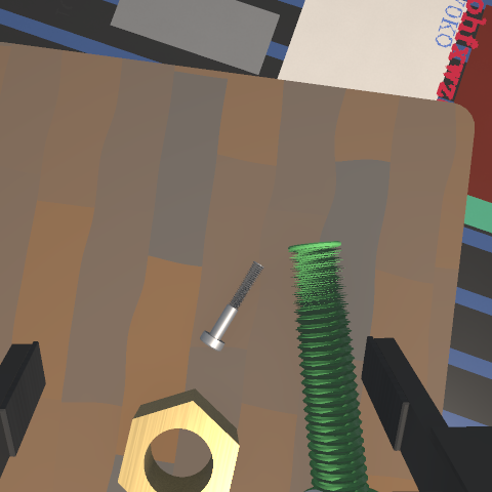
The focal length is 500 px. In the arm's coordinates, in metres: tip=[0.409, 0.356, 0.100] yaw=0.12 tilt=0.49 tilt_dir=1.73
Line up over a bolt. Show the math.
Bolt: pixel (231, 311)
Where the gripper would land: (205, 338)
Offset right in the image ≈ 0.010 m
Offset up in the image ≈ 0.010 m
Image right, in the arm's axes = (cos(yaw), sin(yaw)) = (cos(0.12), sin(0.12)) = (0.993, 0.120)
Image up, in the arm's axes = (-sin(yaw), cos(yaw)) = (-0.120, 0.993)
Move = offset right · image right + offset up · image up = 0.010 · (0.993, 0.120) + 0.010 · (-0.120, 0.993) = (0.009, 0.011) m
Goal = tip + move = (0.409, 0.356) + (0.009, 0.011) = (0.418, 0.367) m
Distance to move = √(0.009² + 0.011²) = 0.014 m
Lined up already (within 0.02 m)? 0.014 < 0.02, so yes
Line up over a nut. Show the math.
Nut: pixel (186, 416)
Where the gripper would land: (205, 338)
Offset right in the image ≈ -0.007 m
Offset up in the image ≈ -0.026 m
Image right, in the arm's axes = (cos(yaw), sin(yaw)) = (cos(0.12), sin(0.12)) = (0.993, 0.120)
Image up, in the arm's axes = (-sin(yaw), cos(yaw)) = (-0.120, 0.993)
Move = offset right · image right + offset up · image up = -0.007 · (0.993, 0.120) + (-0.026) · (-0.120, 0.993) = (-0.004, -0.027) m
Goal = tip + move = (0.409, 0.356) + (-0.004, -0.027) = (0.405, 0.329) m
Distance to move = √((-0.004)² + (-0.027)²) = 0.027 m
Lined up already (within 0.02 m)? 0.027 ≥ 0.02, so no
